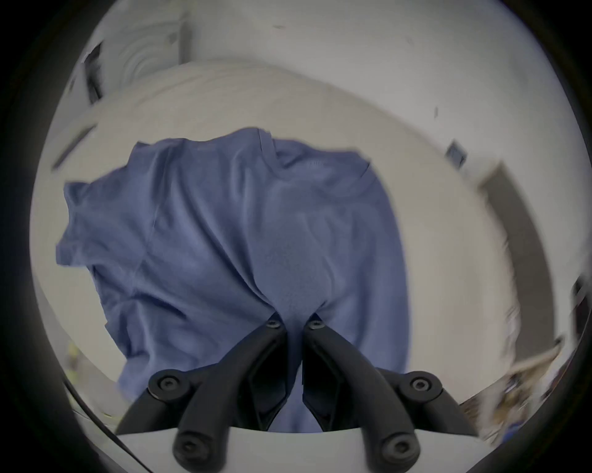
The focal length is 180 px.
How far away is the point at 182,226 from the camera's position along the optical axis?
14.6 centimetres

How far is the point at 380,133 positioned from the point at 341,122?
6.42 inches

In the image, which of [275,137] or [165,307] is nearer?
[165,307]

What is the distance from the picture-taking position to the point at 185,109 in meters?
0.247

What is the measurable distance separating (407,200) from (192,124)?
0.432 metres

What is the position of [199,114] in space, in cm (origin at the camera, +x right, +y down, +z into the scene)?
(-18.7, -23.7, 24.8)

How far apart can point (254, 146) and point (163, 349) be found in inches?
10.03

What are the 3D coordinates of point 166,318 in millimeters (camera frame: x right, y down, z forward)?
(-114, 72, 114)

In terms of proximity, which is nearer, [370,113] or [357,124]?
[357,124]

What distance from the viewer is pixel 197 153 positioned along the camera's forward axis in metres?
0.189

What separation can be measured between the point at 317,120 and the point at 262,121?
129 mm

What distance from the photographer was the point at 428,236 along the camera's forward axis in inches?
11.14

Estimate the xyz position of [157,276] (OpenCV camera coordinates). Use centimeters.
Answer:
(-12.7, 3.6, 12.4)

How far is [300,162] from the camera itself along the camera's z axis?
225 mm

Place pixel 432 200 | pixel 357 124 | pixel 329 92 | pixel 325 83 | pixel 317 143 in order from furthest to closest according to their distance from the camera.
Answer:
pixel 325 83 → pixel 329 92 → pixel 357 124 → pixel 432 200 → pixel 317 143

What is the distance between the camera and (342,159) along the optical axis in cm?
26.1

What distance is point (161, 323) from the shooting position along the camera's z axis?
11.0 centimetres

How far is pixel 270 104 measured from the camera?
321 millimetres

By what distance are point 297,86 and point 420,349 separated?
763mm

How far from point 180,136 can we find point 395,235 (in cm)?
37.1

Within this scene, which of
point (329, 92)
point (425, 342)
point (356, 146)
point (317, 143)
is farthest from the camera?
point (329, 92)

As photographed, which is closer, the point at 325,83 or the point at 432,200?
the point at 432,200

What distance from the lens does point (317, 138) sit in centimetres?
29.4
